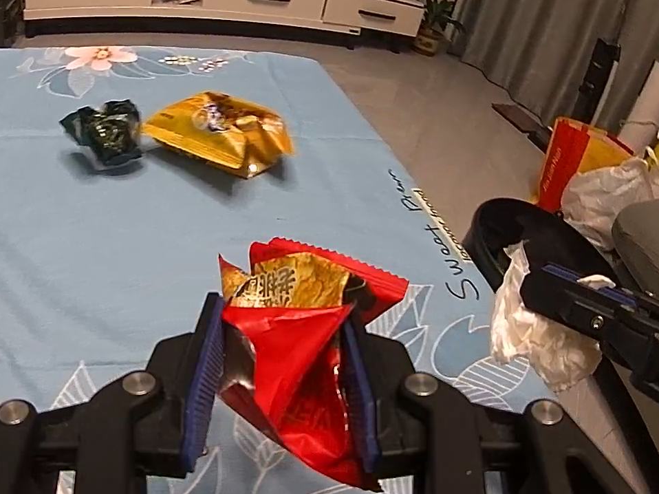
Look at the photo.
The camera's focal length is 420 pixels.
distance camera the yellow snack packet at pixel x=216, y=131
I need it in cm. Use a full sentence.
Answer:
The depth of the yellow snack packet at pixel x=216, y=131 is 36.2 centimetres.
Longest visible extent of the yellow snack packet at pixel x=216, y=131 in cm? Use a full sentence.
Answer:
At full length, the yellow snack packet at pixel x=216, y=131 measures close to 12.0 centimetres.
